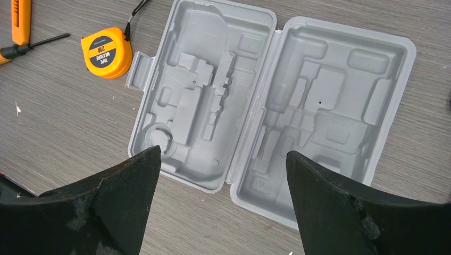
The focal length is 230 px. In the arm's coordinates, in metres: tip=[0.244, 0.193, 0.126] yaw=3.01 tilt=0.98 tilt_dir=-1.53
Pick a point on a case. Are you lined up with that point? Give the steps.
Case: at (260, 91)
Where the gripper would land if it went straight down: (246, 151)
Error right in the picture ~ 0.016 m
Error up in the picture ~ 0.061 m
Picture right, in the arm's axes = (cos(yaw), sin(yaw)) = (cos(3.01), sin(3.01)) = (-0.991, 0.131)
Picture up, in the arm's axes = (-sin(yaw), cos(yaw)) = (-0.131, -0.991)
Move = error right * picture right + error up * picture up = 0.016 * (-0.991, 0.131) + 0.061 * (-0.131, -0.991) = (-0.024, -0.058) m
Goal = tip + move = (0.244, 0.193) + (-0.024, -0.058) = (0.220, 0.135) m
Distance to move = sqrt((-0.024)**2 + (-0.058)**2) = 0.063 m
Lined up (within 0.02 m)? 0.063 >= 0.02, so no
